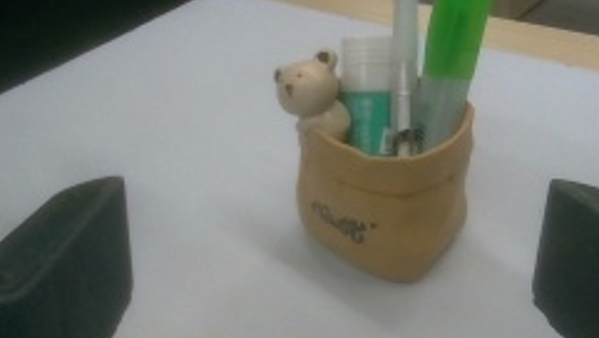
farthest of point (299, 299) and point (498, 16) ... Point (498, 16)
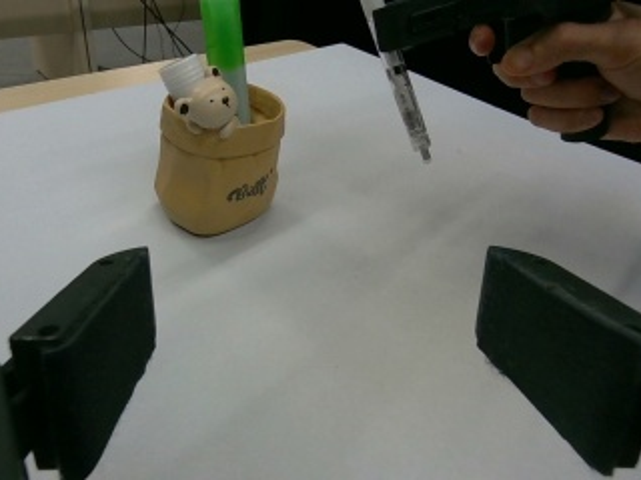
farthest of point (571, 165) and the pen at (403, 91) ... Point (571, 165)
